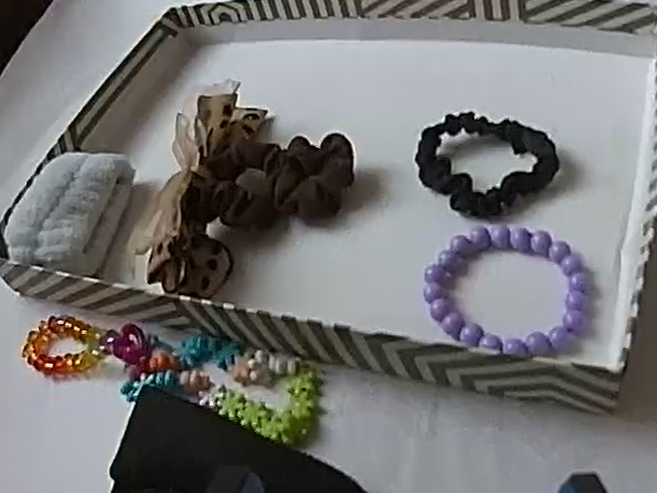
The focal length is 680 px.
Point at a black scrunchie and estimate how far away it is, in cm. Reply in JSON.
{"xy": [473, 202], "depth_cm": 30.1}
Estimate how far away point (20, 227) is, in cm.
30.7
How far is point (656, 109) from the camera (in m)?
0.293
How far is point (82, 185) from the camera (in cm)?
33.0
